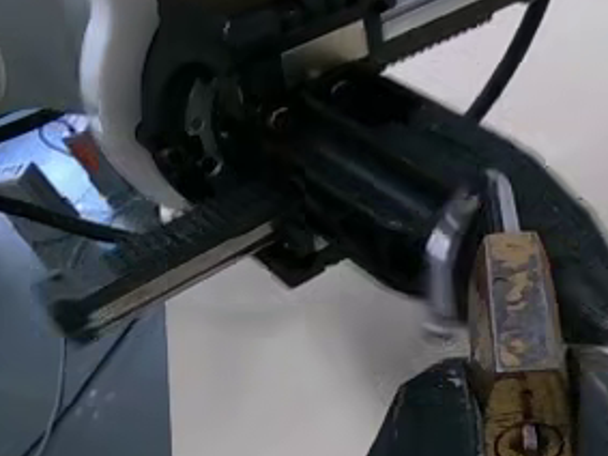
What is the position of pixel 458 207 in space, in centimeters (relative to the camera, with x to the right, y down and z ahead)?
(2.3, -0.3, 12.6)

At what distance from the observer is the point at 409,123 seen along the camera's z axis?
0.15 m

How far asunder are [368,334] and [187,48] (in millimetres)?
127

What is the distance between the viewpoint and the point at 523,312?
0.09 metres

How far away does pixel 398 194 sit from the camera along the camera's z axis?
0.444 ft

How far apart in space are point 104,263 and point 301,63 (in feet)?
0.16

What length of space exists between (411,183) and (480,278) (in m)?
0.04

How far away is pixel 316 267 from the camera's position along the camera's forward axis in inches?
6.83

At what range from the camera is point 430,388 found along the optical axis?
84mm

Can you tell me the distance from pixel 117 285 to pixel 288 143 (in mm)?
38

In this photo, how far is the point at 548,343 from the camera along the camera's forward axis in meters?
0.09

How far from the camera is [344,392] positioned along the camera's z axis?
0.814 feet

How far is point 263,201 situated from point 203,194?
2.3 cm

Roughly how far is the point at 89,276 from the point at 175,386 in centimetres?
13.9

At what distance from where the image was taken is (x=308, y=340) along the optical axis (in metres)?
0.27

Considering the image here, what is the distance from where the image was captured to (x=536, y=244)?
0.10 metres

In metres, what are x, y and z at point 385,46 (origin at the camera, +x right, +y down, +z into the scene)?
(0.016, -0.036, 0.170)

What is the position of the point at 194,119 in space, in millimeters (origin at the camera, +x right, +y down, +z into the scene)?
(-20, -20, 167)
